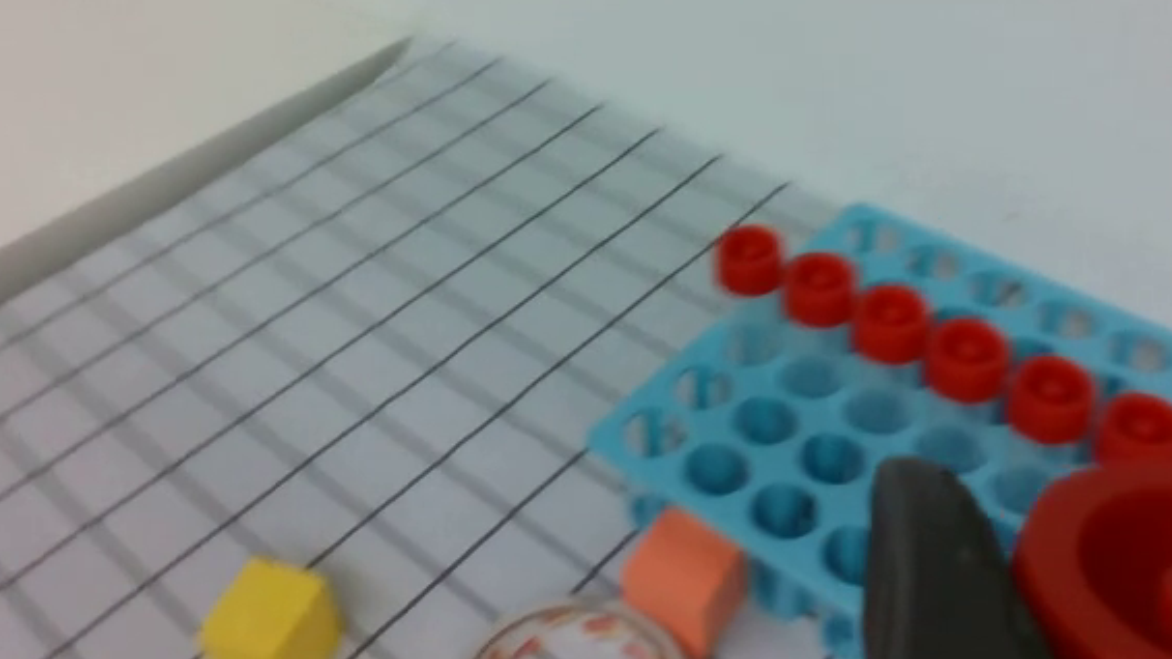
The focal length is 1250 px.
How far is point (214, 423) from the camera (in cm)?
59.9
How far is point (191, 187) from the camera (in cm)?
81.8
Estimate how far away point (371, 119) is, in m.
0.806
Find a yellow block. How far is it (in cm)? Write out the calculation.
Position in the image: (272, 626)
Edge pixels: (206, 620), (338, 620)
Apparent span = 338 − 206 = 132 px
Actual span ≈ 5.0 cm
Depth = focal length × actual span / apparent span = 1250 × 5.0 / 132 = 47.3 cm
